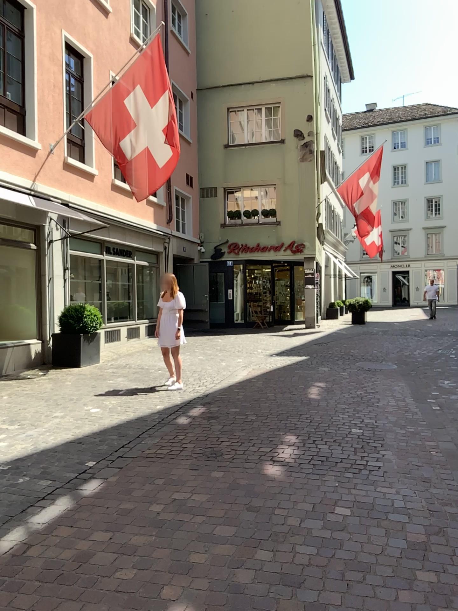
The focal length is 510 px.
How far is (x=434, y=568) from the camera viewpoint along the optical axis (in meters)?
2.56

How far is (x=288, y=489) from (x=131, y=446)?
5.61 feet

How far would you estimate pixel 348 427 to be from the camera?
16.1 ft

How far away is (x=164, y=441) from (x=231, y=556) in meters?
2.11

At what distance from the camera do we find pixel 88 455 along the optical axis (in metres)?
4.41

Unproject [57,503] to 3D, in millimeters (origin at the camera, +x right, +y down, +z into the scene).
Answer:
(-1148, 1328, 3398)

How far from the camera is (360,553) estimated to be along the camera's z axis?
106 inches

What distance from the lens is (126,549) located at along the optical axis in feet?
9.06

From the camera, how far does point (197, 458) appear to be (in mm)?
4180

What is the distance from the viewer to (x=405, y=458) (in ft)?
13.6

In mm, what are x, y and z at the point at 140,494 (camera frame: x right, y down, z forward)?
(-614, 1309, 3518)

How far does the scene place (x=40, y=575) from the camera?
2510mm

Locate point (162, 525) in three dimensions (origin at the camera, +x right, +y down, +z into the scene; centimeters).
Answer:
(-40, 131, 303)

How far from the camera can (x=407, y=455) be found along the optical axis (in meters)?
4.21
